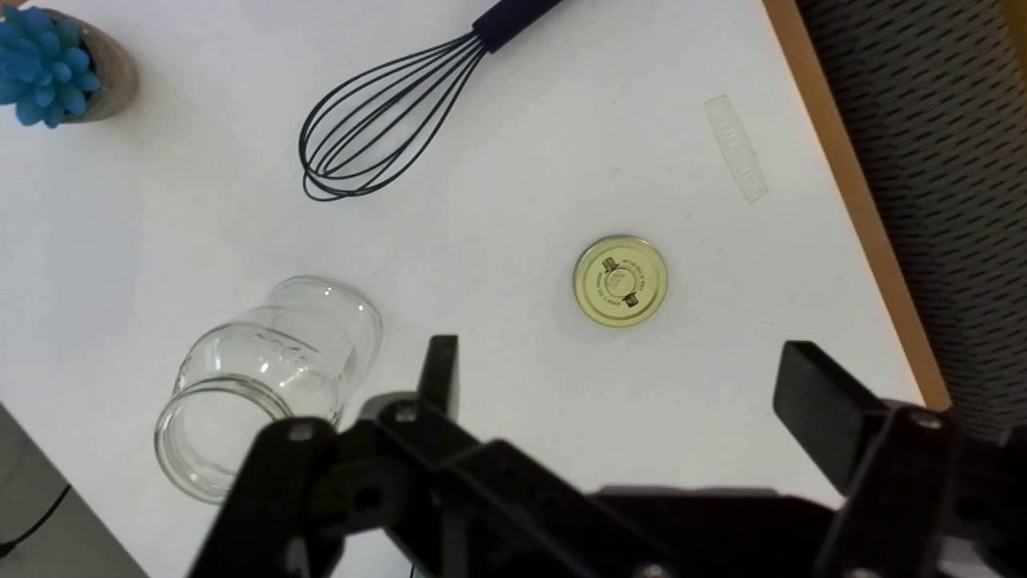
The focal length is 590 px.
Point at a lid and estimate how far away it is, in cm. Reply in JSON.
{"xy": [622, 267], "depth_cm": 41.6}
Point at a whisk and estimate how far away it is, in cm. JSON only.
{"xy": [372, 125], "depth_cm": 39.4}
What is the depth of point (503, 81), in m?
0.390
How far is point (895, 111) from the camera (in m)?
0.470
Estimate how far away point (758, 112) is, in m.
0.399
